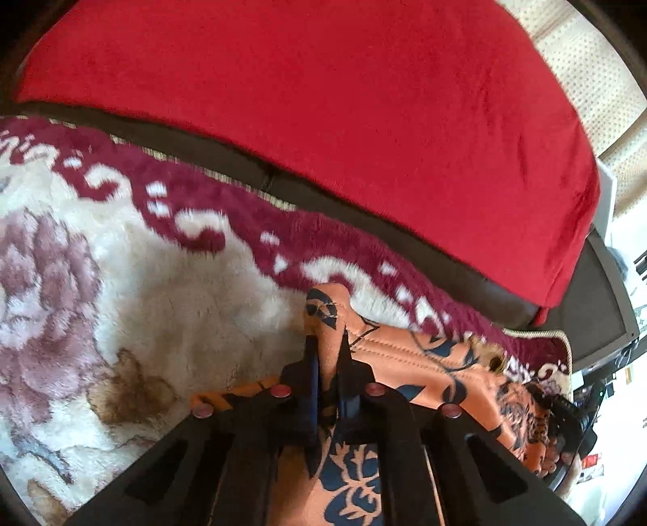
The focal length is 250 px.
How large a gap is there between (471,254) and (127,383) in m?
0.381

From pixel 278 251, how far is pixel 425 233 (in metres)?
0.180

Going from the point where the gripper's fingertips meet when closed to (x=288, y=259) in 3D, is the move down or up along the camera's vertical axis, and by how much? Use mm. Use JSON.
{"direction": "up", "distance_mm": 48}

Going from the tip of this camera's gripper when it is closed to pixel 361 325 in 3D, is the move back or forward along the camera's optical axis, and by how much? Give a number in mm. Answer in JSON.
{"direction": "forward", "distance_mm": 24}

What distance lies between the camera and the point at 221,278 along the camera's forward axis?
0.494 ft

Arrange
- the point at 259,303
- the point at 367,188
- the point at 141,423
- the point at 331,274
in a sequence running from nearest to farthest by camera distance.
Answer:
the point at 141,423 → the point at 259,303 → the point at 331,274 → the point at 367,188

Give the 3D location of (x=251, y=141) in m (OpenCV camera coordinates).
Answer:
(-0.068, -0.129, 0.202)

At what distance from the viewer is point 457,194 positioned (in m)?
0.262

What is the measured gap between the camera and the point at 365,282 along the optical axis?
200 mm

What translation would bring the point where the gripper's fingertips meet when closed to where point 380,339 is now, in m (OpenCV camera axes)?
(0.037, 0.005, 0.022)

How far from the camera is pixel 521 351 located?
422 millimetres

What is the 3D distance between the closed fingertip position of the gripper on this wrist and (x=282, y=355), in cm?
3.1

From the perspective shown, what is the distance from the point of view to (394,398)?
0.243 ft

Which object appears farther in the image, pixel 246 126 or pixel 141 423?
pixel 246 126

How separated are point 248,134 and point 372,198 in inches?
5.55

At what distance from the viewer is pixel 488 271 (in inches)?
12.46

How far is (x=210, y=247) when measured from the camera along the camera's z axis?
0.515 ft

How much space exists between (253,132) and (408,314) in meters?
0.217

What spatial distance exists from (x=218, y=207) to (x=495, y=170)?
13.71 inches

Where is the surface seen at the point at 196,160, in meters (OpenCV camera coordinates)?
(-0.123, -0.114, 0.199)

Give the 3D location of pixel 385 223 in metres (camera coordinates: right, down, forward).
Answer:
(0.068, -0.059, 0.262)

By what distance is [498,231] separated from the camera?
295 mm

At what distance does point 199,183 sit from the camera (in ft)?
0.595

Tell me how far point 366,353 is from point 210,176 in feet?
0.655

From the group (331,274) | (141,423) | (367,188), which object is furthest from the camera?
(367,188)

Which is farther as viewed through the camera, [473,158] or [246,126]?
[473,158]
